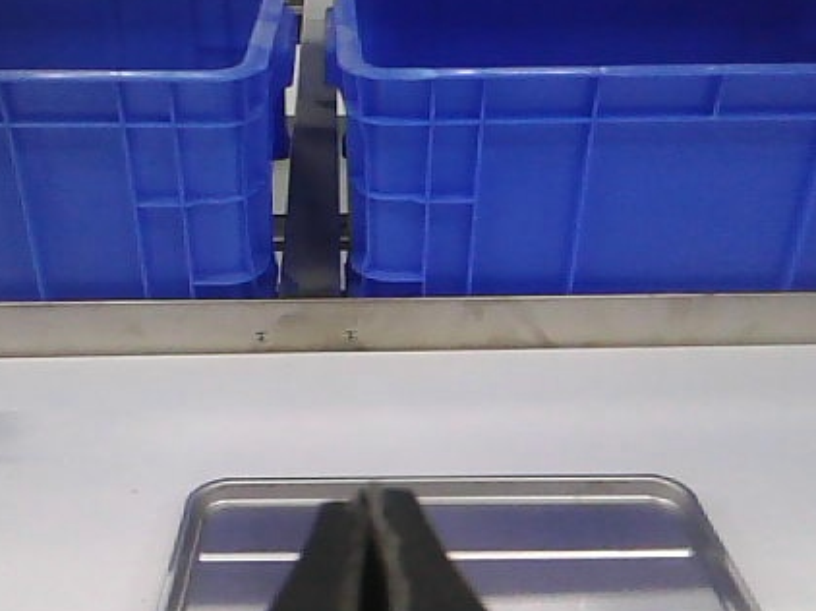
Input: distance left right from fingers to the tray at (610, 575)?
[1] left: 10cm
[2] right: 10cm
Output: 2
Input: How far ahead of the fingertips is the tray at (610, 575), measured along the gripper's pointing direction?
[1] 16cm
[2] 11cm
[3] 36cm
[4] 24cm
Output: 4
